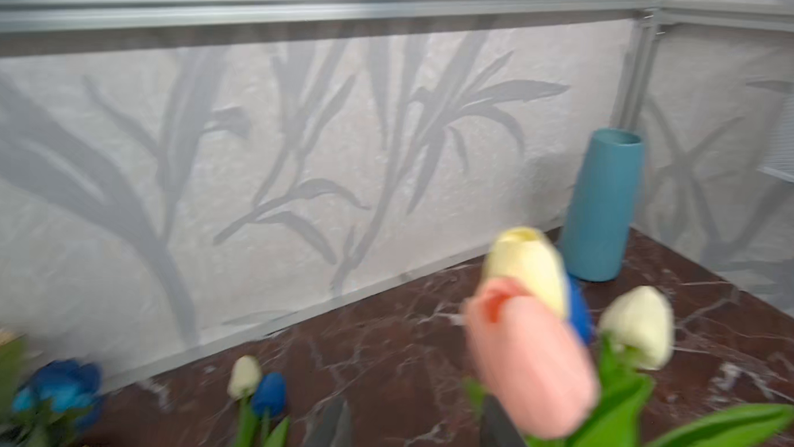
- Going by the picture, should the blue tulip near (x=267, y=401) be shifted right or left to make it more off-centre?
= left
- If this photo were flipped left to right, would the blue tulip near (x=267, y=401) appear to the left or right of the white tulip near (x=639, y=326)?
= right
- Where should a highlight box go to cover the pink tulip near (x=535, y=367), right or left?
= right
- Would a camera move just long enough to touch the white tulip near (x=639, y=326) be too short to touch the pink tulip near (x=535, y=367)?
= no
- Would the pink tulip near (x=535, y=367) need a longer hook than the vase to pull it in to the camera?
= no
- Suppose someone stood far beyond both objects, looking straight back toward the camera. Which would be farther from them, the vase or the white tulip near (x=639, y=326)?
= the white tulip
